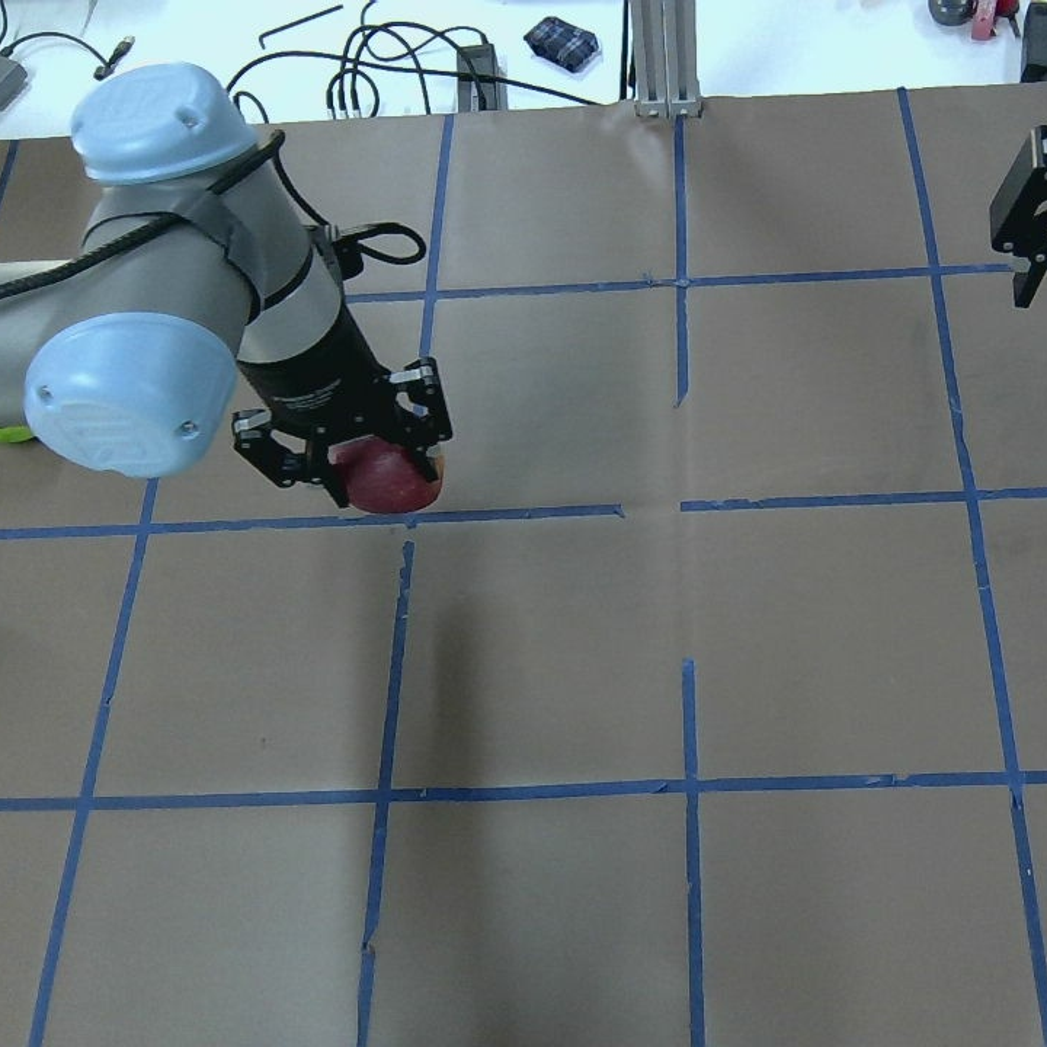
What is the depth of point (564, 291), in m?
0.985
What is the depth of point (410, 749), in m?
0.810
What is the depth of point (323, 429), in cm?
65.8
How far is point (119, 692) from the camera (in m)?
0.840
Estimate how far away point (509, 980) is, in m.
0.740
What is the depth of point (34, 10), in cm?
131.5
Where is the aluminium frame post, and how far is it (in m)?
(666, 58), 0.999 m
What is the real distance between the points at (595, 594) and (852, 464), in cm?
25.3
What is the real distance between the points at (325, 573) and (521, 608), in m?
0.176
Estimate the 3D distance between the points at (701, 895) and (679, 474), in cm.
35.1
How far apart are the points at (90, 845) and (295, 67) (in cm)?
92.0
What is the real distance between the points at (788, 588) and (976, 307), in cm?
33.4
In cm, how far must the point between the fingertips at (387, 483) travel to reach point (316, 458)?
7.7
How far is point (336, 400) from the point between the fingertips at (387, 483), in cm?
14.1
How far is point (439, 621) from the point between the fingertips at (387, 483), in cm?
15.3
